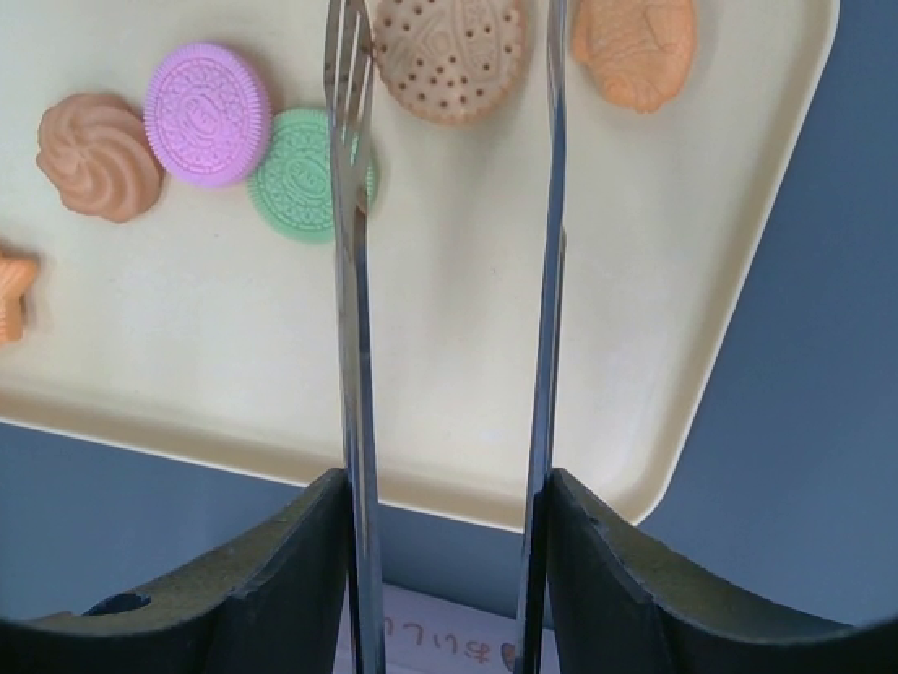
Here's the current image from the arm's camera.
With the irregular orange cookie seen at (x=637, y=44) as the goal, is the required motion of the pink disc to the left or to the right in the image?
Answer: right
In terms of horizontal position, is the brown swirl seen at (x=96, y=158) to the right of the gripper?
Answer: nope
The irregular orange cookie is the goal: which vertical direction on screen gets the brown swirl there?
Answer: up
